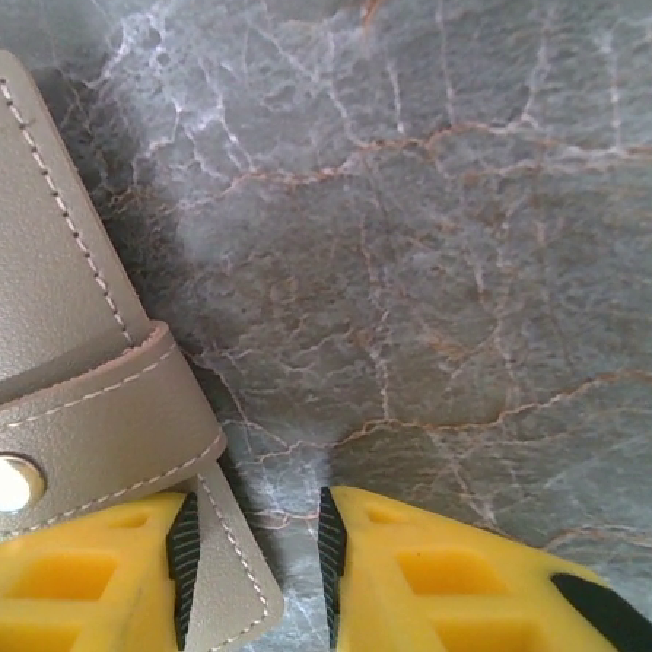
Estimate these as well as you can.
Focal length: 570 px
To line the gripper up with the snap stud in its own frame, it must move 16 mm up.
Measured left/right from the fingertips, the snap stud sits 34 mm to the left.
